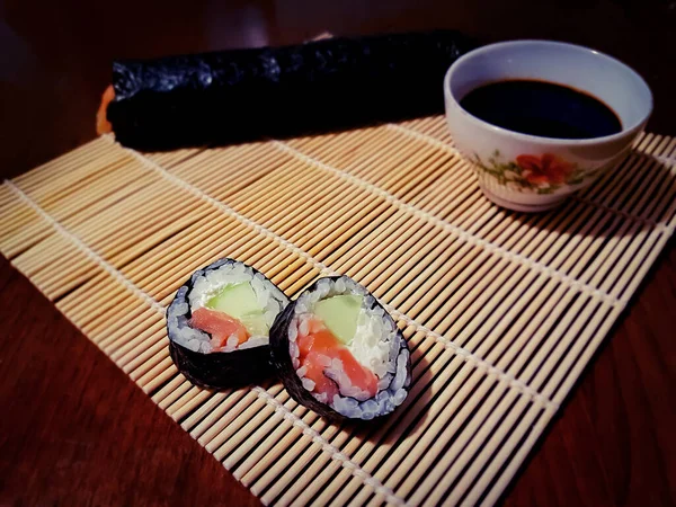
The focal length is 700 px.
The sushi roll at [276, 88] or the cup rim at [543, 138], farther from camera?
The sushi roll, it's more distant.
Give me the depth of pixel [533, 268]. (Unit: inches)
The camera is 11.4 inches from pixel [533, 268].
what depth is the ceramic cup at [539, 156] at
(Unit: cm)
27.5 centimeters.
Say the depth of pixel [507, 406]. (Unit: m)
The camera is 0.247 meters from pixel [507, 406].
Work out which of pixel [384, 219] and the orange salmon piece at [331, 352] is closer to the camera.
That would be the orange salmon piece at [331, 352].
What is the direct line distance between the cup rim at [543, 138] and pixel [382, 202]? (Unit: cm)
Close to 8.2 centimeters.
